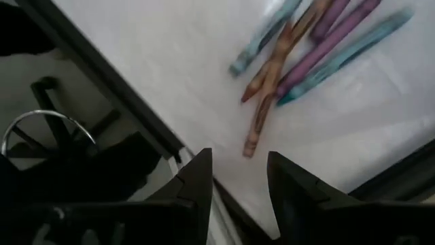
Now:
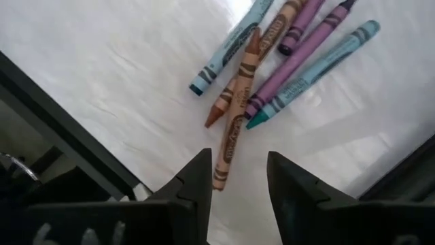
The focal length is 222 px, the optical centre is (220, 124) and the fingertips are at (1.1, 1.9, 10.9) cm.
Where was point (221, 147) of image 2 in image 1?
[253, 121]
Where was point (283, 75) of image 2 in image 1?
[312, 60]
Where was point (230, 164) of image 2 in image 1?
[260, 135]
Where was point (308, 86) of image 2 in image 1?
[335, 71]
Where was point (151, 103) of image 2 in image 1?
[196, 81]
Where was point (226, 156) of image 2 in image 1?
[256, 129]
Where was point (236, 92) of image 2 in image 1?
[269, 74]
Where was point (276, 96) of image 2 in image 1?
[304, 79]
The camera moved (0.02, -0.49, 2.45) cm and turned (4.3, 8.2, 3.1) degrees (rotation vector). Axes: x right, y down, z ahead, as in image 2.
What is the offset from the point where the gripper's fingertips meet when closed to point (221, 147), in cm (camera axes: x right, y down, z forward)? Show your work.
Match in image 1: (253, 121)
Lens distortion: small, but the parallax is too slight for a reliable depth
Depth ~ 12.4 cm
Right of the camera = (x - centre x) * depth / focal length = (221 - 220) * 12.4 / 222 = 0.1 cm
Down from the camera = (y - centre y) * depth / focal length = (147 - 124) * 12.4 / 222 = 1.3 cm
From the fingertips = (right, down, depth) - fingertips = (0.1, 1.3, 12.4) - (1.1, 1.9, 10.9) = (-1.0, -0.6, 1.5) cm
Between the fingers? no
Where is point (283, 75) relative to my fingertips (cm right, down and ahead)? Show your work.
Match in image 1: (312, 60)
Lens distortion: small
With the camera's turn undone = (312, 60) rotated by (-4.3, -8.2, -3.1) degrees = (272, 76)
Disparity in x = 272 - 283 = -11 px
Pixels from centre = 272 - 220 = 52 px
Depth = (focal length * move right - pixels from centre * move ahead) / disparity = (222 * 0.02 - 52 * 2.45) / (-11) = (4.44 - 127.4) / (-11) = -122.96 / (-11) = 11.2 cm
Right of the camera = (x - centre x) * depth / focal length = (283 - 220) * 11.2 / 222 = 3.2 cm
Down from the camera = (y - centre y) * depth / focal length = (75 - 124) * 11.2 / 222 = -2.5 cm
From the fingertips = (right, down, depth) - fingertips = (3.2, -2.5, 11.2) - (1.1, 1.9, 10.9) = (2.1, -4.4, 0.3) cm
Between the fingers? no
